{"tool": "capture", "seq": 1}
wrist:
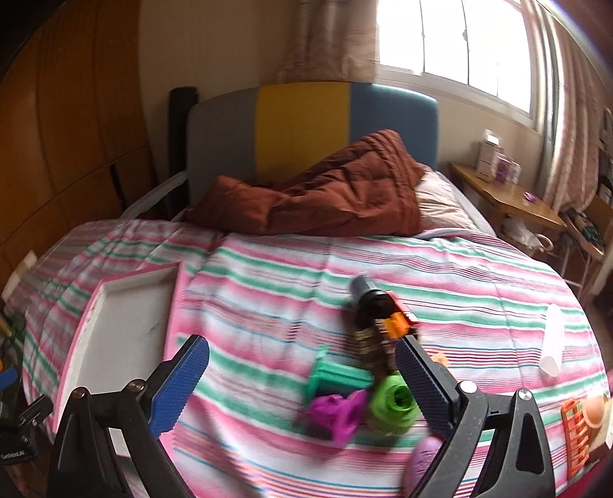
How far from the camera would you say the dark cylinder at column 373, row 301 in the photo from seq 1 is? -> 275mm
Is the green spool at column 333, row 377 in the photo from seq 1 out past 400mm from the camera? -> no
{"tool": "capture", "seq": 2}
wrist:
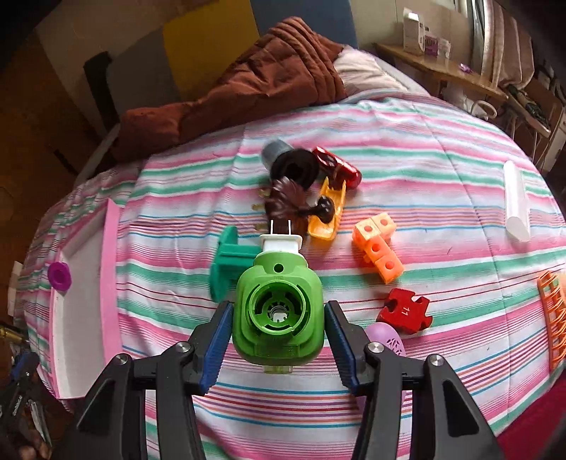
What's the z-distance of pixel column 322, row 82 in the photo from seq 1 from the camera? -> 726mm
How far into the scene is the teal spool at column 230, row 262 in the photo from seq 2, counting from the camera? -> 180mm
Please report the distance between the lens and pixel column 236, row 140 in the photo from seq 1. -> 875mm
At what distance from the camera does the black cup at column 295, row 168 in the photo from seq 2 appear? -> 225mm
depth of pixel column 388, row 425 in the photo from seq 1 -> 167mm
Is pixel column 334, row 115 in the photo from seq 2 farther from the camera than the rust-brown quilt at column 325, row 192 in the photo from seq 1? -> no
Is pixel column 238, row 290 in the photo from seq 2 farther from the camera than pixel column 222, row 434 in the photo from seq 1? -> no
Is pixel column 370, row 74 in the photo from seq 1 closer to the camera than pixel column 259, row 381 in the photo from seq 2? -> no
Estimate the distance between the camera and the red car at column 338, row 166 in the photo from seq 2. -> 228mm
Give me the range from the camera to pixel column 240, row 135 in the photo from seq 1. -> 863mm
